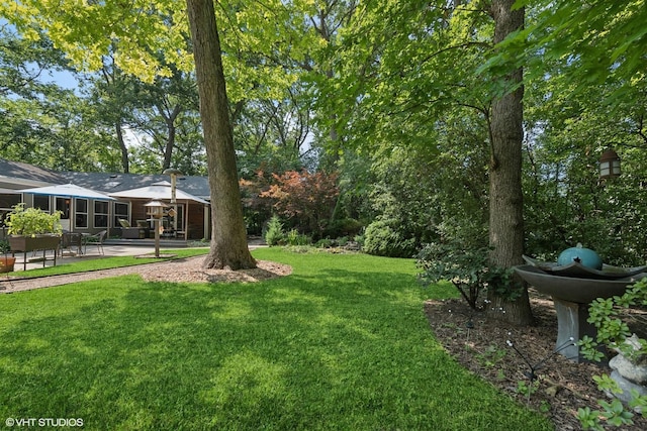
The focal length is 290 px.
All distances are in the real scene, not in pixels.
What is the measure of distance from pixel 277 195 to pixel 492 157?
429 inches

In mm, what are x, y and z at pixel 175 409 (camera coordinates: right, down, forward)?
(-974, 1276, 1934)

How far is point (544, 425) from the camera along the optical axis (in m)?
1.83

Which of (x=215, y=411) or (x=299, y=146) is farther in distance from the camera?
(x=299, y=146)

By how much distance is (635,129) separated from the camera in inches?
205

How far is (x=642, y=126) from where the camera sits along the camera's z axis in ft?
16.5

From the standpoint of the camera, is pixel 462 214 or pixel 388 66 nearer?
pixel 388 66

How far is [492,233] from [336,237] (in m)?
10.6

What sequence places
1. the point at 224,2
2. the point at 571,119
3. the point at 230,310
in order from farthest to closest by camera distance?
1. the point at 224,2
2. the point at 571,119
3. the point at 230,310

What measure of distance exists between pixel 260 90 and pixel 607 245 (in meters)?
9.86

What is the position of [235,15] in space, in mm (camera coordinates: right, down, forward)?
(-2676, -6055, 8898)

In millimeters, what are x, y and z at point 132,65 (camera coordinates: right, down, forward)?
(-5679, -4489, 8766)

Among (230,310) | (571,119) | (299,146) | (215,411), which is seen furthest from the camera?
(299,146)

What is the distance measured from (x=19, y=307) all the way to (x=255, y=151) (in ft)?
76.8

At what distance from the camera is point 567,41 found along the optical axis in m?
1.76

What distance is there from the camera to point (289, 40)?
28.1ft

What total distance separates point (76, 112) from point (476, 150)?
25893 millimetres

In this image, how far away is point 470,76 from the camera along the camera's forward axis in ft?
12.0

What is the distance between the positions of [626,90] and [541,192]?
12.9 feet

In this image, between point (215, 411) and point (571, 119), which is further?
point (571, 119)

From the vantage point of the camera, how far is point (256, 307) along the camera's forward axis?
13.5ft

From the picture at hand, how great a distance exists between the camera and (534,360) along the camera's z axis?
106 inches

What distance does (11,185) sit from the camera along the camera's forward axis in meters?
12.1
